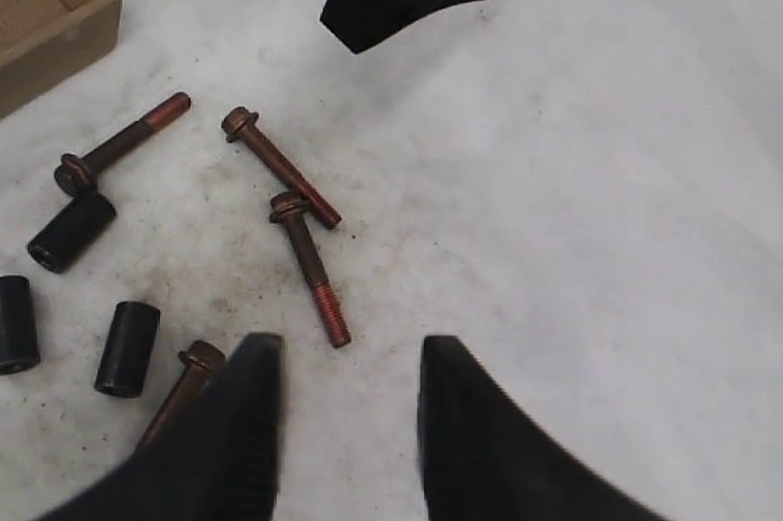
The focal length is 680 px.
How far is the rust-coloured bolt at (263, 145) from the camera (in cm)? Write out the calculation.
True size ≈ 6.3 cm
Edges: (228, 114), (326, 200)
Apparent size = √((326 - 228)² + (200 - 114)²) = 130 px
Distance = focal length · true size / apparent size = 680 · 6.3 / 130 = 33.0 cm
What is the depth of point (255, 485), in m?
0.092
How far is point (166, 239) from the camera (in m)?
0.305
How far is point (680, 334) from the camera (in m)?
0.362
